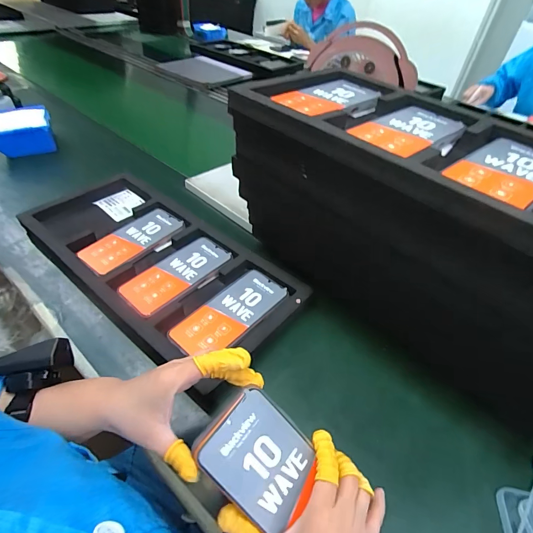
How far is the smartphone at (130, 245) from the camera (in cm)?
58.7
